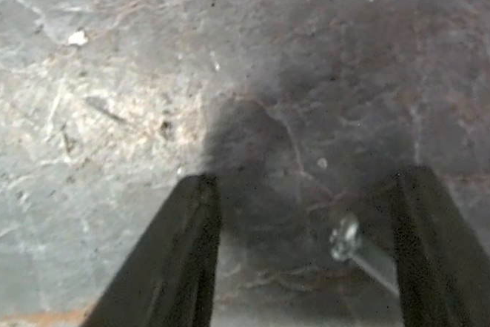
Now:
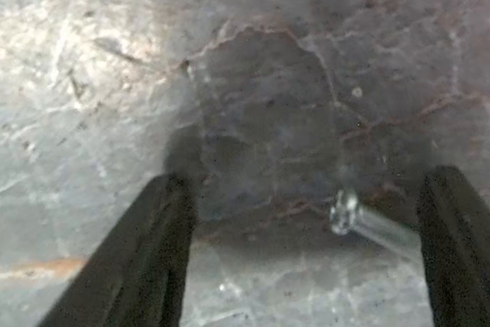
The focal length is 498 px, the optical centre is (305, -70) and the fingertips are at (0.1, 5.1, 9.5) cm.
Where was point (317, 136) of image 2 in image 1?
[284, 205]
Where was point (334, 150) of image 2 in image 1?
[301, 220]
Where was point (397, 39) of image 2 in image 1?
[359, 113]
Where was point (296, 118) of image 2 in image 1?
[264, 185]
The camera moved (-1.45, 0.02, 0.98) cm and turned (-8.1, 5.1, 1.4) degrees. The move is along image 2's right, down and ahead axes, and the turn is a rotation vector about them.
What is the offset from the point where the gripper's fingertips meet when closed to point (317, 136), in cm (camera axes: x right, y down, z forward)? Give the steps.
In image 1: (284, 205)
Lens distortion: small
Corrected for the turn = (284, 205) rotated by (8.1, -5.1, -1.4) degrees = (248, 122)
Shift in x = 248 - 317 = -69 px
Pixels from centre = 248 - 305 = -57 px
Depth = (focal length * move right - pixels from centre * move ahead) / shift = (498 * (-1.45) - (-57) * 0.98) / (-69) = (-722.1 - (-55.86)) / (-69) = -666.24 / (-69) = 9.7 cm
Right of the camera: about 0.2 cm
Down from the camera: about 3.7 cm
From the fingertips = (right, down, depth) - fingertips = (0.2, 3.7, 9.7) - (0.1, 5.1, 9.5) = (0.1, -1.4, 0.2) cm
If I closed now, would that point be between the fingertips? maybe
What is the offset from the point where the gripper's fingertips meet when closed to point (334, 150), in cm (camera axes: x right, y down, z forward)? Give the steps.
In image 1: (301, 220)
Lens distortion: small
Corrected for the turn = (301, 220) rotated by (8.1, -5.1, -1.4) degrees = (264, 134)
Shift in x = 264 - 334 = -70 px
Pixels from centre = 264 - 305 = -41 px
Depth = (focal length * move right - pixels from centre * move ahead) / shift = (498 * (-1.45) - (-41) * 0.98) / (-70) = (-722.1 - (-40.18)) / (-70) = -681.92 / (-70) = 9.7 cm
Right of the camera: about 0.6 cm
Down from the camera: about 4.0 cm
From the fingertips = (right, down, depth) - fingertips = (0.6, 4.0, 9.7) - (0.1, 5.1, 9.5) = (0.5, -1.1, 0.2) cm
If I closed now, would that point be between the fingertips? maybe
